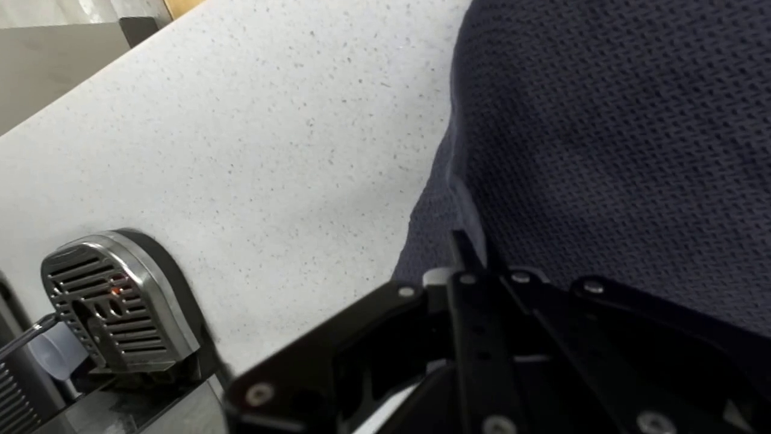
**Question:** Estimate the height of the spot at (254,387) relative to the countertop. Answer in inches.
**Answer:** approximately 7.5 inches

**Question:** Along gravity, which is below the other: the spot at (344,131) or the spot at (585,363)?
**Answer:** the spot at (344,131)

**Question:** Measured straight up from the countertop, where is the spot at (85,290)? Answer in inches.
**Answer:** approximately 1.7 inches

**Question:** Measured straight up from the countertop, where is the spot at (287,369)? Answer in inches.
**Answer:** approximately 7.2 inches

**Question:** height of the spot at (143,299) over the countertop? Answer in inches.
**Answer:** approximately 1.7 inches

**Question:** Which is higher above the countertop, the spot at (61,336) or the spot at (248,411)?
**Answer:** the spot at (248,411)

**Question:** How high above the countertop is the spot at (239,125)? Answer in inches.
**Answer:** approximately 0.0 inches

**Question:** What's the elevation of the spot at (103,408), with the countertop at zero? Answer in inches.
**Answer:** approximately 2.8 inches

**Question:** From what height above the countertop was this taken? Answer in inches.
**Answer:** approximately 9.3 inches

